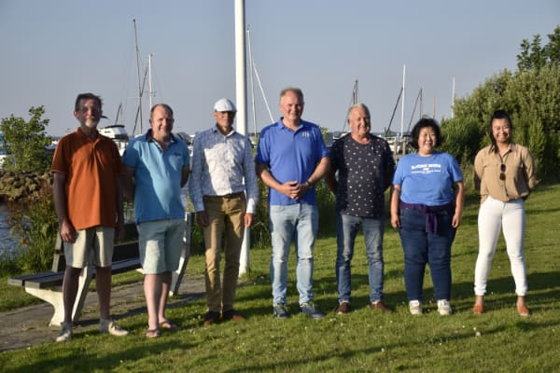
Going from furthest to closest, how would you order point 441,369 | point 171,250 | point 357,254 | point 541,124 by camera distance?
point 541,124, point 357,254, point 171,250, point 441,369

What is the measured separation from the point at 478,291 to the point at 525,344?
1180mm

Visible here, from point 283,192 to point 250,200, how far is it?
1.07 feet

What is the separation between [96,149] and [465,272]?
205 inches

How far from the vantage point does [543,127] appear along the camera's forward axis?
1095 inches

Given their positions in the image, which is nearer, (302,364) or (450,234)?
(302,364)

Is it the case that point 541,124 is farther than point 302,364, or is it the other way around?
point 541,124

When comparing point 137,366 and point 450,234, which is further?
point 450,234

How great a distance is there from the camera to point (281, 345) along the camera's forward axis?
5660mm

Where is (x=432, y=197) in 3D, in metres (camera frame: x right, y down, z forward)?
(1.43, 0.10, 6.45)

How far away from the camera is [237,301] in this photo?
750 centimetres

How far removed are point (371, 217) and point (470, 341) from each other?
1572mm

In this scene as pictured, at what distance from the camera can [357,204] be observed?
6609 millimetres

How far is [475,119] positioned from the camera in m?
28.2

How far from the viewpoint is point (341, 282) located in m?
6.80

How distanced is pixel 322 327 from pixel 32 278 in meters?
2.71

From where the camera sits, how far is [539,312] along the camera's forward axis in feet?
21.4

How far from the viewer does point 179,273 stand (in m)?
7.86

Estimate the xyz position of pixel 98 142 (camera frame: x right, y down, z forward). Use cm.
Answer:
(-156, -38, 595)

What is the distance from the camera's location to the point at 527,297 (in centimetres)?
730

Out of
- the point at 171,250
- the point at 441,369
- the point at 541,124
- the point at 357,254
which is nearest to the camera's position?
the point at 441,369

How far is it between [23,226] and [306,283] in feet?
22.2

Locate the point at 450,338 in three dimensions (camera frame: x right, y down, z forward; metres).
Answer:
(1.41, 1.26, 5.70)
